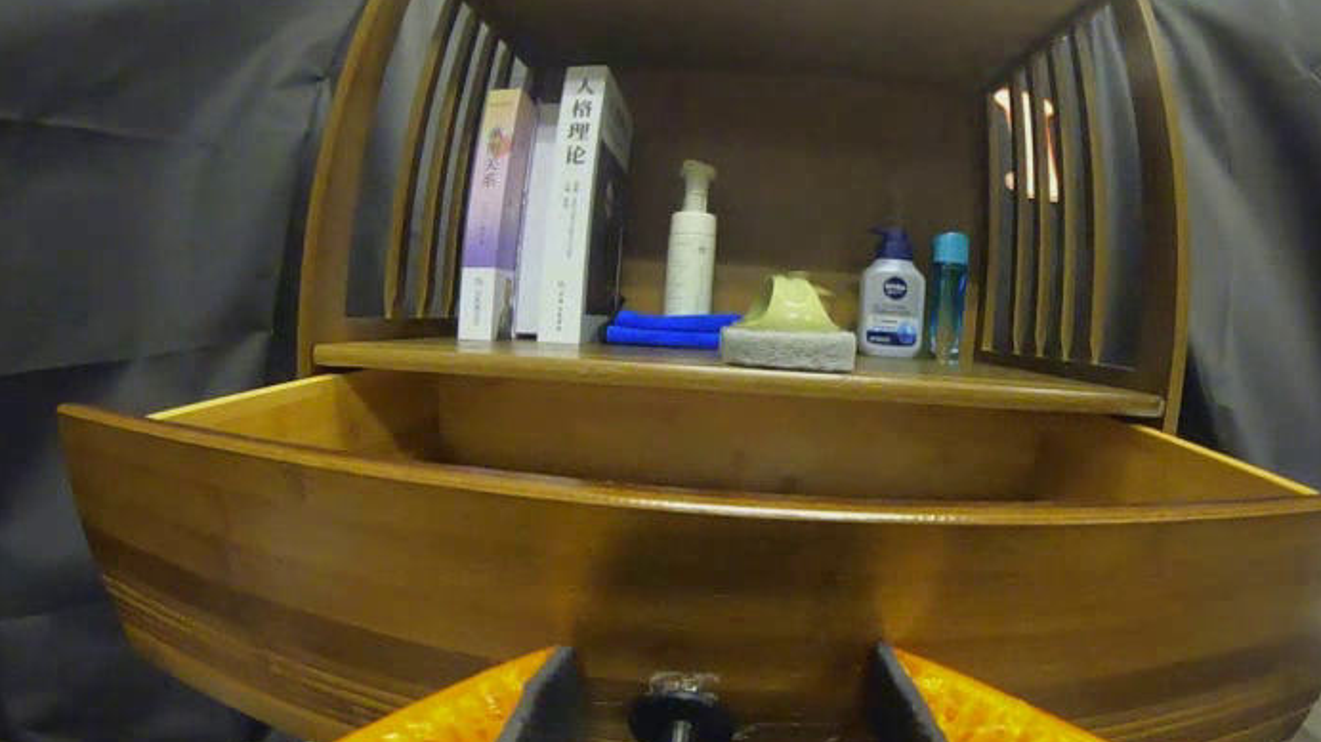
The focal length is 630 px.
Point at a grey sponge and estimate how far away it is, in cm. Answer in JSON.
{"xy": [817, 351], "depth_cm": 33.2}
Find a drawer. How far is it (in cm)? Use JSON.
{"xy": [377, 527], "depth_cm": 13.9}
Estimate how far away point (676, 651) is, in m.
0.143
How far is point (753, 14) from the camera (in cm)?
47.7
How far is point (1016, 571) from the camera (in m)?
0.138
